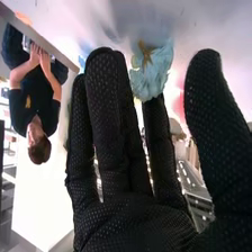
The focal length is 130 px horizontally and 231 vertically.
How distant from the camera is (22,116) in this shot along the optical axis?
1.301 metres

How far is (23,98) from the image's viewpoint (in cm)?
130.7

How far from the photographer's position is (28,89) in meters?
1.328

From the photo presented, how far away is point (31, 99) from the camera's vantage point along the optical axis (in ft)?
4.399

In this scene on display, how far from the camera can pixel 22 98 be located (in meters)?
1.303
